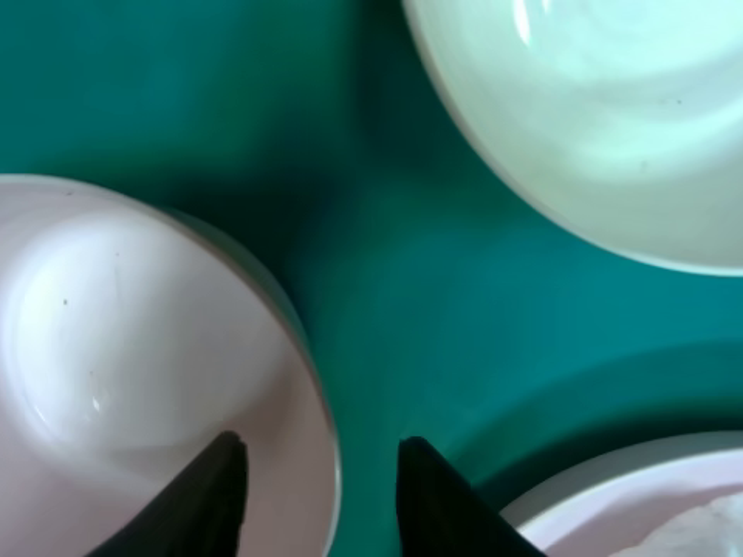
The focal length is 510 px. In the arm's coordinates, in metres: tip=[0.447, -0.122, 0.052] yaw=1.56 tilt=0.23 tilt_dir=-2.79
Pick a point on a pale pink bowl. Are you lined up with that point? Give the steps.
Pale pink bowl: at (59, 341)
Spot straight below the gripper: (335, 354)
Gap right in the image ≈ -0.080 m
Gap up in the image ≈ 0.002 m
Image right, in the arm's axes = (cos(yaw), sin(yaw)) = (cos(1.56), sin(1.56)) = (0.011, 1.000)
Image up, in the arm's axes = (-sin(yaw), cos(yaw)) = (-1.000, 0.011)
Move = gap right × image right + gap up × image up = -0.080 × (0.011, 1.000) + 0.002 × (-1.000, 0.011) = (-0.003, -0.080) m
New position = tip + move = (0.447, -0.122) + (-0.003, -0.080) = (0.444, -0.202) m
Distance to move = √((-0.003)² + (-0.080)²) = 0.080 m
Lined up (within 0.02 m)? 0.080 ≥ 0.02, so no
